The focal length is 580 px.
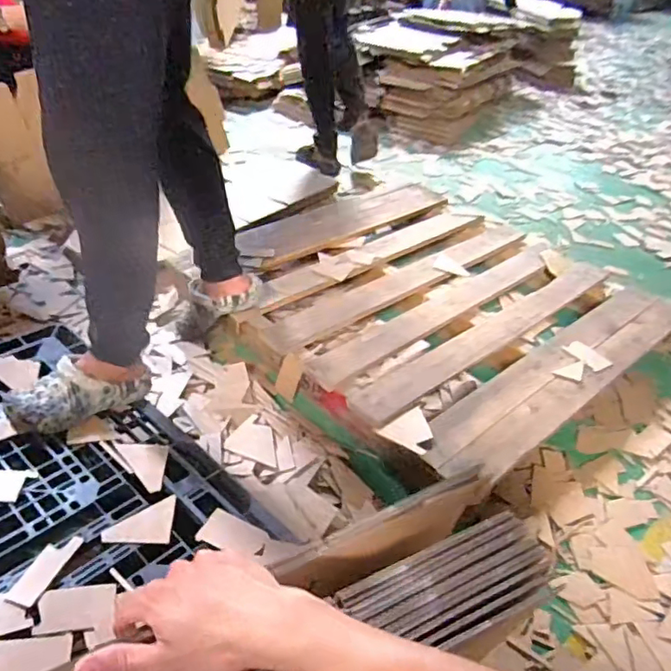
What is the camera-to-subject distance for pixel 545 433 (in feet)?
3.667

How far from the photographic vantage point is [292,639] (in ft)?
1.107

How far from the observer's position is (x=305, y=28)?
2.113 metres

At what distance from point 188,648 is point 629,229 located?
7.017 feet

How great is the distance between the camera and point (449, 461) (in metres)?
1.040

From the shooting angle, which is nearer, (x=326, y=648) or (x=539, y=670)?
(x=326, y=648)

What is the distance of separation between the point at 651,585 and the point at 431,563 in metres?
0.778

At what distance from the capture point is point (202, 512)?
868mm

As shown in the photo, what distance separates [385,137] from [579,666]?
89.48 inches

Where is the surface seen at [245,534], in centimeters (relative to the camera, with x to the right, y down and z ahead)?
(-13.9, 30.4, 84.3)

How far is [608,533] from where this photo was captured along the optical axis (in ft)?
3.554

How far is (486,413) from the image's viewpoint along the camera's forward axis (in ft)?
3.666

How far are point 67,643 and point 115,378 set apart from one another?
458mm

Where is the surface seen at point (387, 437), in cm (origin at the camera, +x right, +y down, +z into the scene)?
(9.7, 19.8, 108.8)

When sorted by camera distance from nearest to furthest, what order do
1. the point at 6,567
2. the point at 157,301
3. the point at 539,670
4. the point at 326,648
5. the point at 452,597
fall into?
1. the point at 326,648
2. the point at 452,597
3. the point at 6,567
4. the point at 539,670
5. the point at 157,301

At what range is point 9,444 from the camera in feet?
3.050

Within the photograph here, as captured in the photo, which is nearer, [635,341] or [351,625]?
[351,625]

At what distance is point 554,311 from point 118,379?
1165 millimetres

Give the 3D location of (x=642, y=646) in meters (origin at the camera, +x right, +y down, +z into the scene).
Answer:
(0.497, 0.506, 0.903)

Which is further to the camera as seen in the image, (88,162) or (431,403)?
(431,403)

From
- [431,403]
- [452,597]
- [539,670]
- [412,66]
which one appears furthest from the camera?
[412,66]

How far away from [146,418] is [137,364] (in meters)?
0.098

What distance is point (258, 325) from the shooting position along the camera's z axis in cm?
133.5
